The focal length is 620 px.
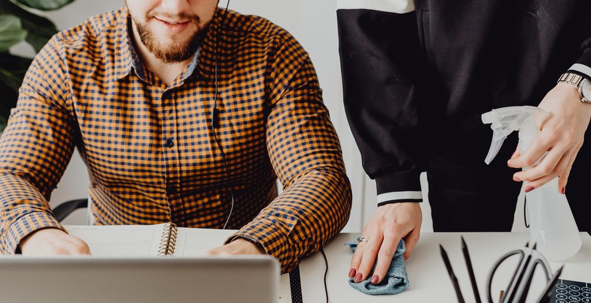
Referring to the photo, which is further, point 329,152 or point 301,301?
point 329,152

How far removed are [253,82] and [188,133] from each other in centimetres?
18

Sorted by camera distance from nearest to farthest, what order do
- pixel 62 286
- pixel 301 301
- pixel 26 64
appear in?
pixel 62 286 < pixel 301 301 < pixel 26 64

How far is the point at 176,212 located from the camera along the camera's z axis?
137 centimetres

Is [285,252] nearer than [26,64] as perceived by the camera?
Yes

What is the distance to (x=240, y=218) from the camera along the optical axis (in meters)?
1.42

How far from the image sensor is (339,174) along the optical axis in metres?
1.25

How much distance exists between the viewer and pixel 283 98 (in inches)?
52.3

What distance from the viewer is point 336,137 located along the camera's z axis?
134 cm

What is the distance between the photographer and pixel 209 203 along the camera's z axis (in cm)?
138

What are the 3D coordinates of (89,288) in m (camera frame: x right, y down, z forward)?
(-0.21, 0.14, 0.63)

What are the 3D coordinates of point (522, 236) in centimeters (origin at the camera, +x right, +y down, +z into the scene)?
(42, 16, 118)

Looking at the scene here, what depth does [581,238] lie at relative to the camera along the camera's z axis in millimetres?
1166

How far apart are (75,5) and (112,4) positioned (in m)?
0.13

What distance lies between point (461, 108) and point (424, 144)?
122 millimetres

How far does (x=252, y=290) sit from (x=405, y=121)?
68 centimetres

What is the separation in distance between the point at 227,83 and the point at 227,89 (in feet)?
0.05

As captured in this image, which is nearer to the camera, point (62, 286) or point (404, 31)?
point (62, 286)

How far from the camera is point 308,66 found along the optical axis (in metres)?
1.37

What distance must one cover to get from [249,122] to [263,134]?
0.15 ft

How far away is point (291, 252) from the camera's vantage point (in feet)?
3.43

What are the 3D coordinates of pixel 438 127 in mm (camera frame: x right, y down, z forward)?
(297, -49, 1299)

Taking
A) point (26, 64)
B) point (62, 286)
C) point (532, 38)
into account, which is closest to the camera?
point (62, 286)
